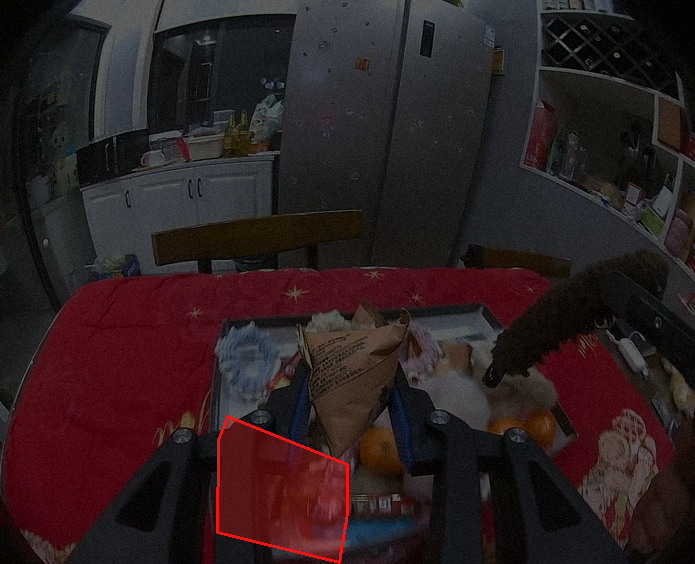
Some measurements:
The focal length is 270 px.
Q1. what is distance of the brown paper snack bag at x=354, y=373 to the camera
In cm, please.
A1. Looks like 9.4 centimeters.

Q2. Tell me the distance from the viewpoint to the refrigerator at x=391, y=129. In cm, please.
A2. I'd estimate 91.8 centimeters.

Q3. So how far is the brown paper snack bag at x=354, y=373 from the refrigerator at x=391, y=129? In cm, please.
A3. 110.3 centimeters or so.

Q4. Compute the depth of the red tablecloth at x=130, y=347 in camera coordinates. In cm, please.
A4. 23.2 centimeters or so.

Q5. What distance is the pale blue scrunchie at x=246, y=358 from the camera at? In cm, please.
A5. Depth: 21.9 centimeters.

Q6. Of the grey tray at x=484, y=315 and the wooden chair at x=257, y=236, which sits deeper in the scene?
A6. The wooden chair sits farther back.

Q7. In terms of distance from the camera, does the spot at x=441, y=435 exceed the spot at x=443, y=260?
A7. No

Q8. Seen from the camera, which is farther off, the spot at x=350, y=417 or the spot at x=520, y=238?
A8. Looks like the spot at x=520, y=238.

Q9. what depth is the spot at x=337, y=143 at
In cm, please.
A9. It's roughly 91.7 centimeters from the lens.

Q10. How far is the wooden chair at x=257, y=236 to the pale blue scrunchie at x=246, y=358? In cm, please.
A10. That's roughly 42.1 centimeters.

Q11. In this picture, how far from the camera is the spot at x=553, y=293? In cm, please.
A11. The depth is 11.1 centimeters.

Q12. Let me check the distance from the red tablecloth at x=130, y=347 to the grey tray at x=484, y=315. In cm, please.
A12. They're about 44.2 centimeters apart.

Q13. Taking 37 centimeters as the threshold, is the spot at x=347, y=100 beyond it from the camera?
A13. Yes

